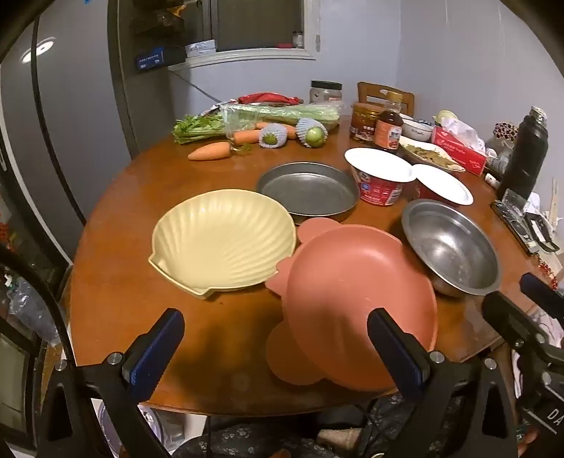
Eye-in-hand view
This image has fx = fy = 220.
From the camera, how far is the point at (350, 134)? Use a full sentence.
In this image, the depth of the point at (350, 134) is roughly 52.9 cm.
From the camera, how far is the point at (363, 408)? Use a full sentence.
In this image, the depth of the point at (363, 408) is roughly 22.6 cm.
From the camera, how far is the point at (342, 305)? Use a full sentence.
In this image, the depth of the point at (342, 305) is roughly 17.8 cm.
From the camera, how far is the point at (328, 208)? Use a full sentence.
In this image, the depth of the point at (328, 208) is roughly 28.5 cm.
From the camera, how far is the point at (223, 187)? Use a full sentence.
In this image, the depth of the point at (223, 187) is roughly 32.8 cm.
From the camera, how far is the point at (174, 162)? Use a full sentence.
In this image, the depth of the point at (174, 162) is roughly 41.2 cm.
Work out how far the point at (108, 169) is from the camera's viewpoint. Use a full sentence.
The depth of the point at (108, 169) is 74.1 cm.
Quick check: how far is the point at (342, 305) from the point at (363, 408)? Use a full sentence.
The distance separating the point at (342, 305) and the point at (363, 408) is roughly 20.7 cm.
